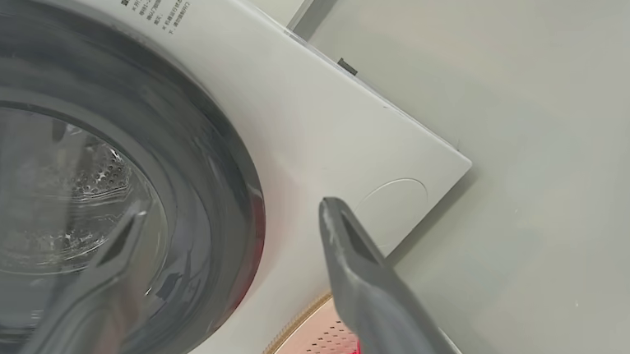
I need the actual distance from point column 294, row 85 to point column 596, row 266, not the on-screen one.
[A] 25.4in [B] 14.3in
B
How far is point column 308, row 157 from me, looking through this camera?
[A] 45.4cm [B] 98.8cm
A
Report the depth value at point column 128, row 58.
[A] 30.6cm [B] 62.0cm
A
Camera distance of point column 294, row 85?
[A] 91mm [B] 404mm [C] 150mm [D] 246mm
B
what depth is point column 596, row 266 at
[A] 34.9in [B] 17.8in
B
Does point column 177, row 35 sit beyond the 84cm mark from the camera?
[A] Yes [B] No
B
